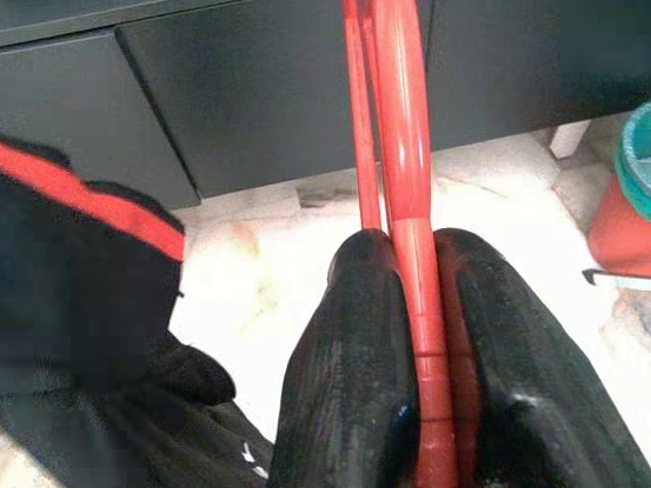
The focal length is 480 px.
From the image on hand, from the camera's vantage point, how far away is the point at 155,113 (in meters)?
0.639

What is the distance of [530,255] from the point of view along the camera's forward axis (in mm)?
949

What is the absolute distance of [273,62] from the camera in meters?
0.610

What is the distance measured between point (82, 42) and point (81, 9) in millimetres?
35

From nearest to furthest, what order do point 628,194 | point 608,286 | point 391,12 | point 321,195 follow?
point 391,12 → point 628,194 → point 608,286 → point 321,195

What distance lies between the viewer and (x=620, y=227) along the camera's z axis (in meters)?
0.813

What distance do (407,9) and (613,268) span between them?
0.949 m

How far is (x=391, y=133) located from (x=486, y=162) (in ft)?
3.547

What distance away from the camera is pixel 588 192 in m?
1.014

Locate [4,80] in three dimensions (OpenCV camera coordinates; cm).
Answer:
(-37.5, -19.1, 55.6)

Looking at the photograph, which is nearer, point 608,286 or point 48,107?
point 48,107

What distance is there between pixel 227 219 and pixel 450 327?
3.397ft

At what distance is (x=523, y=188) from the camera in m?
1.041

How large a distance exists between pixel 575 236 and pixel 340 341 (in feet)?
3.393

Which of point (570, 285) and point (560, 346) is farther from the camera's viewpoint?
point (570, 285)

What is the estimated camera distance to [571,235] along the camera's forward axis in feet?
3.158

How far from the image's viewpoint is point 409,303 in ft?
0.253

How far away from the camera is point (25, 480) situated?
0.823m

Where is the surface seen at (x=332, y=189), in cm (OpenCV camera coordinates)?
(1.7, -12.1, 107.5)

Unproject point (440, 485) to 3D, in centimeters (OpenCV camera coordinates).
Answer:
(1.7, 3.5, 6.9)

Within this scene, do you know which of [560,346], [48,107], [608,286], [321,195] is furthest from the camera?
[321,195]

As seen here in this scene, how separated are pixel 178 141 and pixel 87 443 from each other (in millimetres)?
619

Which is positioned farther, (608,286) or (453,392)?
(608,286)
